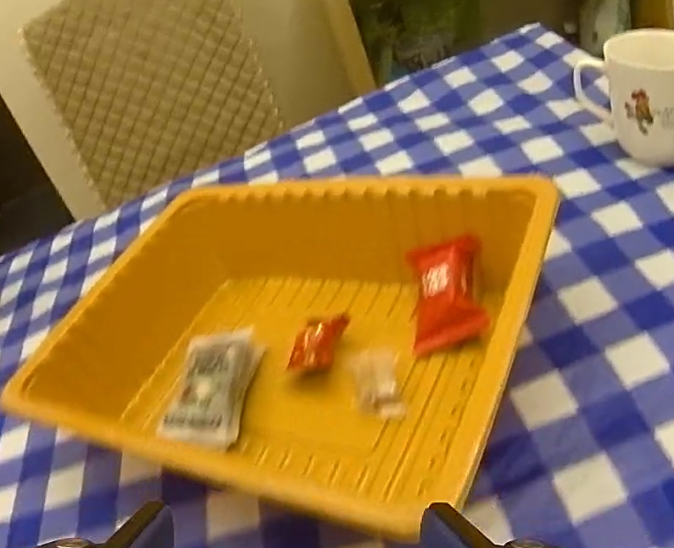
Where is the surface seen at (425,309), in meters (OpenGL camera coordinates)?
(0.049, -0.019, -0.353)

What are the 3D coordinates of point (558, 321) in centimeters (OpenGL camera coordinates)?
(12.4, -2.4, -34.1)

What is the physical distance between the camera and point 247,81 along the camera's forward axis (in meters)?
1.219

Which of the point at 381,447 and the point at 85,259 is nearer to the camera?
the point at 381,447

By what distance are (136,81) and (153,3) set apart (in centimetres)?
16.3

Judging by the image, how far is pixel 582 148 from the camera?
0.474 m

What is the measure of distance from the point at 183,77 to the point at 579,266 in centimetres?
101.7

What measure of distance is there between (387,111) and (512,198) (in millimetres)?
312

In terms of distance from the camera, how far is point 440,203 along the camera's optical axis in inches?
14.28

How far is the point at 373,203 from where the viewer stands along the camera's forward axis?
38.5cm

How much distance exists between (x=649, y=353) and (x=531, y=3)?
1.278 metres

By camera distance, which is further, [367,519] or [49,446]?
[49,446]

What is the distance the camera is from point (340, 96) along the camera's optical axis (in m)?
1.433

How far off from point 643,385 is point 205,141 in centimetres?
111.0

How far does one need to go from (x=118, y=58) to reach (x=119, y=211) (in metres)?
0.673

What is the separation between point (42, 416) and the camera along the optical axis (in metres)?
0.306

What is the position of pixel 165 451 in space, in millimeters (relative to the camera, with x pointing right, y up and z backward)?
(-73, -75, -257)

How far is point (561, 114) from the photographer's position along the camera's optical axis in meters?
0.524

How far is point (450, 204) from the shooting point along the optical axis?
14.13 inches

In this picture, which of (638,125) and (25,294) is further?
(25,294)

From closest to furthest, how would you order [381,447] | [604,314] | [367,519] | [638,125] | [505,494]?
1. [367,519]
2. [505,494]
3. [381,447]
4. [604,314]
5. [638,125]

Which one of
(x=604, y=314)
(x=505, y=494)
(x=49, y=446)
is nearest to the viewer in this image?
(x=505, y=494)

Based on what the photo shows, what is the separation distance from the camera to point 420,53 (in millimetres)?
1342
